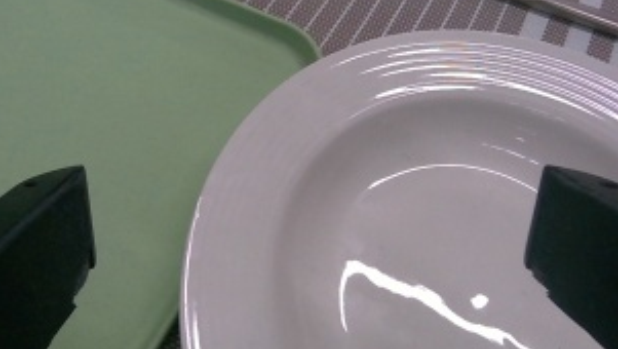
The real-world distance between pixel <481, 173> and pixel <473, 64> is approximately 4.7 centimetres.
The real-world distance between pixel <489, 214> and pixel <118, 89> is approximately 18.4 centimetres.
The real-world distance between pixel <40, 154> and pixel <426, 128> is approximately 17.8 centimetres.
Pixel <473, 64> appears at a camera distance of 19.8 centimetres.
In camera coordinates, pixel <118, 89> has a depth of 21.9 centimetres.
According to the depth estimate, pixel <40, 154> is 20.0 centimetres from the camera.
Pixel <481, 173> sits 20.0 centimetres from the camera.
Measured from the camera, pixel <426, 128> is 19.8 centimetres away.
